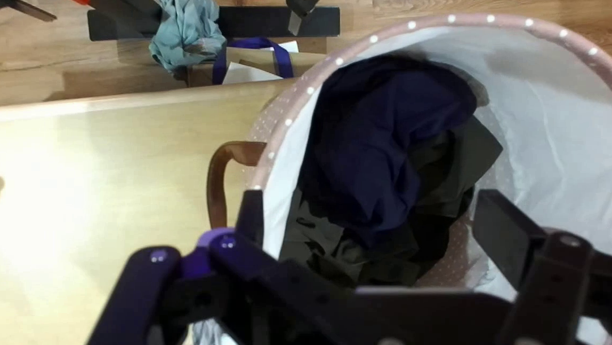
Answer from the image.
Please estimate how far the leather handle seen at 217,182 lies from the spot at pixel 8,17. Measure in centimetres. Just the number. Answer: 113.2
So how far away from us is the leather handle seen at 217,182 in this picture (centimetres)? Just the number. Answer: 36.8
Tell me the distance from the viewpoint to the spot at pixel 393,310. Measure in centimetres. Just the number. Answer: 9.1
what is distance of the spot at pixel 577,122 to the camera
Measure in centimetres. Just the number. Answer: 35.3
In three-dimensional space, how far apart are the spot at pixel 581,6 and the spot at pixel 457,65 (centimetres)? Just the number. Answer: 105.1
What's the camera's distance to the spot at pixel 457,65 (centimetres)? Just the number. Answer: 40.9
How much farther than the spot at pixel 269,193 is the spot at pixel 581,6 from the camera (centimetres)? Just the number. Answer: 86.3
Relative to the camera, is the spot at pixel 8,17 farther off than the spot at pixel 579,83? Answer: yes
